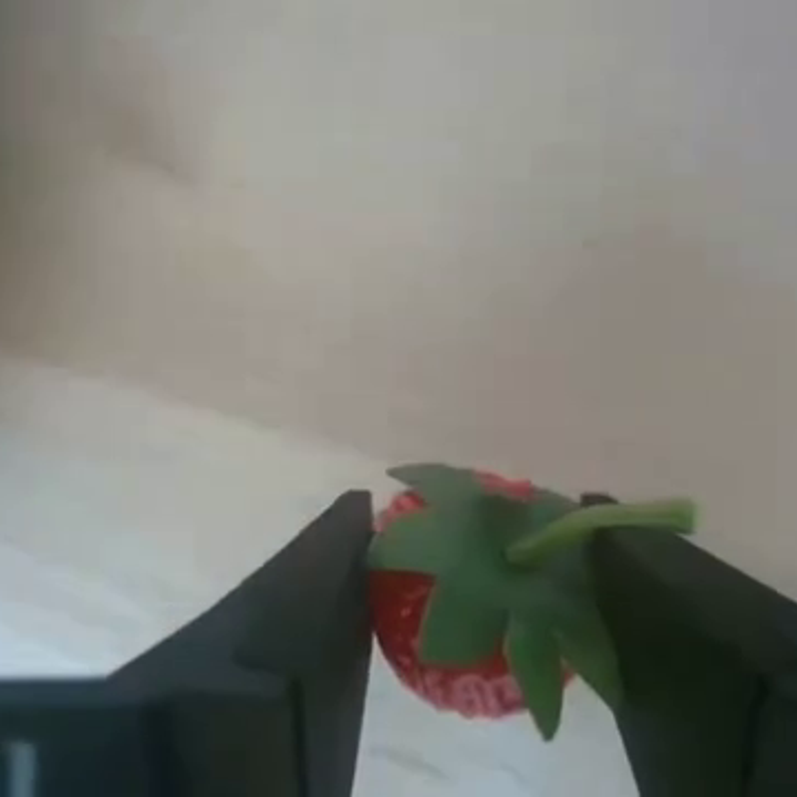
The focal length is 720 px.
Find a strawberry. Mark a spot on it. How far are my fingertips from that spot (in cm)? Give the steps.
Where the fingertips would meet: pixel (489, 521), depth ≈ 10.9 cm
Strawberry: pixel (490, 627), depth ≈ 9.2 cm
Forward = object depth - fingertip depth = 9.2 - 10.9 = -1.7 cm
Right of the fingertips ≈ -0.2 cm
Down from the fingertips ≈ 1.1 cm
Distance = √(forward² + right² + down²) = √((-1.7)² + (-0.2)² + 1.1²) = 2.0 cm
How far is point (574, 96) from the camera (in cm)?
13.0
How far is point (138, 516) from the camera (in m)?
0.18
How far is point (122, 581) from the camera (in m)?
0.18
